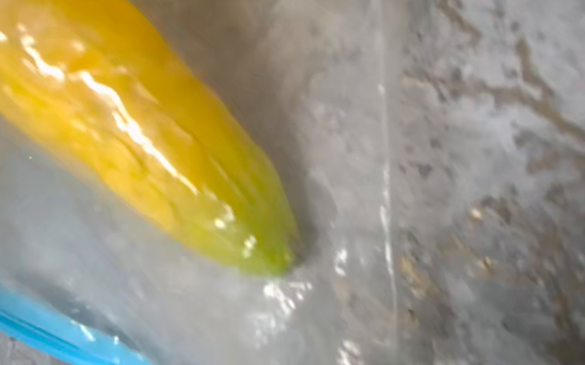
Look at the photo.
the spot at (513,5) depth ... 8.7 centimetres
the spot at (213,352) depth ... 13.3 centimetres
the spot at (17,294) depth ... 18.9 centimetres
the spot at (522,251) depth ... 8.7 centimetres
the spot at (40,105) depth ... 9.9 centimetres
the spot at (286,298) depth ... 11.8 centimetres
